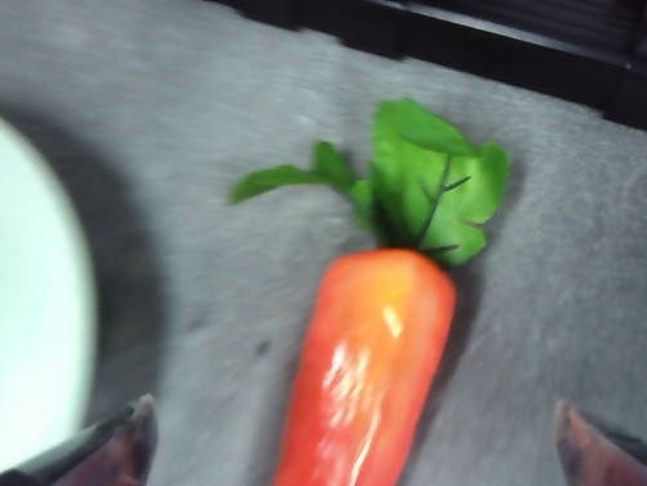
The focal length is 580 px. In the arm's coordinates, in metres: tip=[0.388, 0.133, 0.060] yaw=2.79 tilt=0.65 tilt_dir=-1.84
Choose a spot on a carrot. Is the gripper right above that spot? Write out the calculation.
Carrot: pixel (356, 371)
Going straight down, the gripper lands at: (362, 423)
Gap right in the image ~ -0.002 m
Gap up in the image ~ 0.013 m
Image right, in the arm's axes = (cos(yaw), sin(yaw)) = (cos(2.79), sin(2.79)) = (-0.939, 0.344)
Image up, in the arm's axes = (-sin(yaw), cos(yaw)) = (-0.344, -0.939)
Move = gap right * image right + gap up * image up = -0.002 * (-0.939, 0.344) + 0.013 * (-0.344, -0.939) = (-0.003, -0.013) m
Goal = tip + move = (0.388, 0.133) + (-0.003, -0.013) = (0.385, 0.120) m
Length of the move = sqrt((-0.003)**2 + (-0.013)**2) = 0.013 m
Lined up (within 0.02 m)? 0.013 < 0.02, so yes
